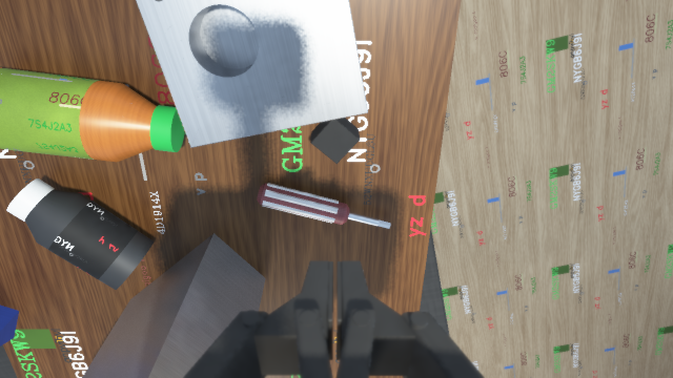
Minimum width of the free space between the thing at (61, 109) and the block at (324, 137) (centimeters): 8.9
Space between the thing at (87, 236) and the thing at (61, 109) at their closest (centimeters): 2.7
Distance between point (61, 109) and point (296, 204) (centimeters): 16.1
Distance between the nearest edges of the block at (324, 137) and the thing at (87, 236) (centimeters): 15.3
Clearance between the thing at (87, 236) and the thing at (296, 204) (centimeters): 9.1
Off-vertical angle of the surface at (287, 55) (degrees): 90
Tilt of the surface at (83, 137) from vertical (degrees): 85
